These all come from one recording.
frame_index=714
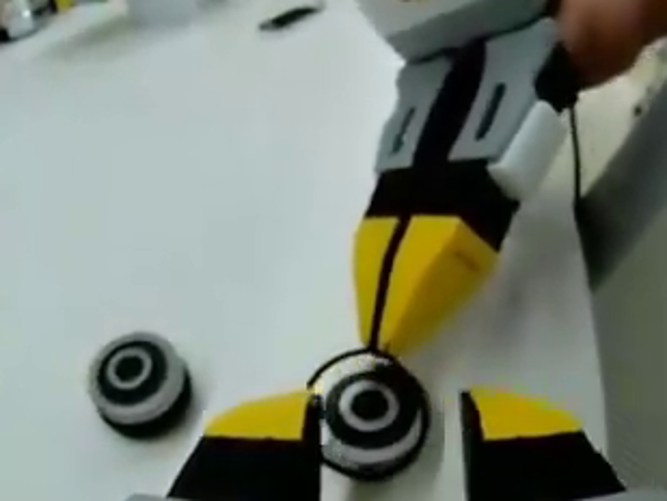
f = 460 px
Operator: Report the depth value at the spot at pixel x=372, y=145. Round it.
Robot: Looks like 31 centimetres.
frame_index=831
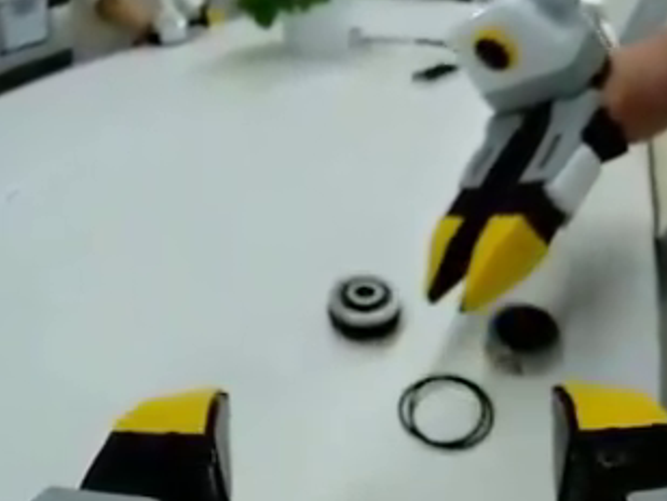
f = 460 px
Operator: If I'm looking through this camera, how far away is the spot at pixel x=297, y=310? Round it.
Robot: Depth: 28 centimetres.
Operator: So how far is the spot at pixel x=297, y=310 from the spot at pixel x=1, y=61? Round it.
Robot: Somewhere around 215 centimetres.
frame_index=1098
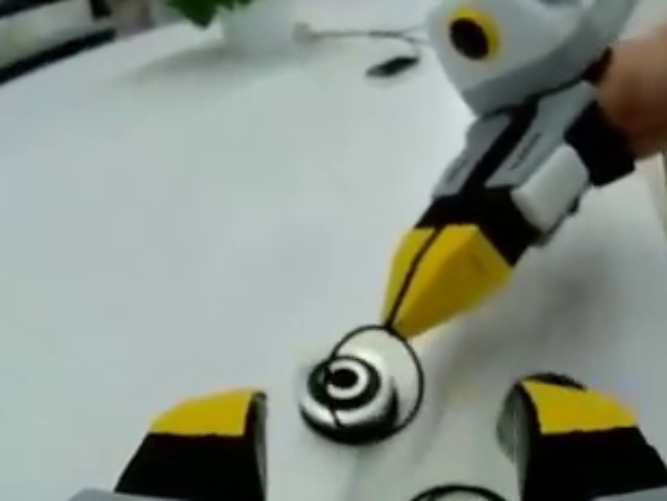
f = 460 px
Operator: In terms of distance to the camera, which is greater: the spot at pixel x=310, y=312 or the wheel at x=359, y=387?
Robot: That would be the spot at pixel x=310, y=312.
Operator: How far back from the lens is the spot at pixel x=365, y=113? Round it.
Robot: Approximately 49 centimetres.
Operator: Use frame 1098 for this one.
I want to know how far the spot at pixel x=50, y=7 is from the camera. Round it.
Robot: That's 186 centimetres.
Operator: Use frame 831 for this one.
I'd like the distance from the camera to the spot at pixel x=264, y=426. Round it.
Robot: 21 centimetres from the camera.
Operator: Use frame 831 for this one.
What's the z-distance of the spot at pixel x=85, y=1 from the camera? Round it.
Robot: That's 95 centimetres.
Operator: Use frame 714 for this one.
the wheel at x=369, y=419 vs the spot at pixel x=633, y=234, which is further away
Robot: The spot at pixel x=633, y=234.
